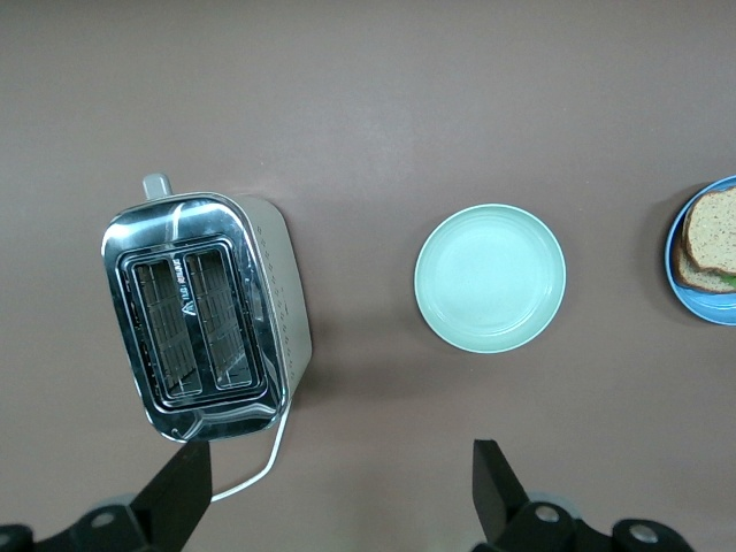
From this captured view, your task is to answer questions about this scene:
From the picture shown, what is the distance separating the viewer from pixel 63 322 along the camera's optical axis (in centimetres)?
62.8

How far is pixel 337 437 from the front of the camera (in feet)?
2.124

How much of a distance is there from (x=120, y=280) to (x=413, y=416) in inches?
16.48

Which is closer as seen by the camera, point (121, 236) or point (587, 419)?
point (121, 236)

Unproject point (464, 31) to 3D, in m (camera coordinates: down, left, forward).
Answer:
(-0.314, -0.116, 0.556)

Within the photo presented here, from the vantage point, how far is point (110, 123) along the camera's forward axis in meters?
0.582

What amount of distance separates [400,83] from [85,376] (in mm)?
602

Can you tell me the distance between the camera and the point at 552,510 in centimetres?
10.5

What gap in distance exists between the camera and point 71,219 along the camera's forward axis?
1.982ft

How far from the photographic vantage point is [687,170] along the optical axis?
22.77 inches

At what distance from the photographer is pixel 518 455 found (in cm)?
64.7

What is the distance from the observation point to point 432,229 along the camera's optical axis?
0.597m

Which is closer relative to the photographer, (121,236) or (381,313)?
(121,236)

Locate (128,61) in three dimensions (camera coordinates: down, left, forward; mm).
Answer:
(-283, 314, 569)

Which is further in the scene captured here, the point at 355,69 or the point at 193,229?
the point at 355,69

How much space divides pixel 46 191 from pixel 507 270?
0.632 m

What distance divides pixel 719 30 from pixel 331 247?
55.5 centimetres
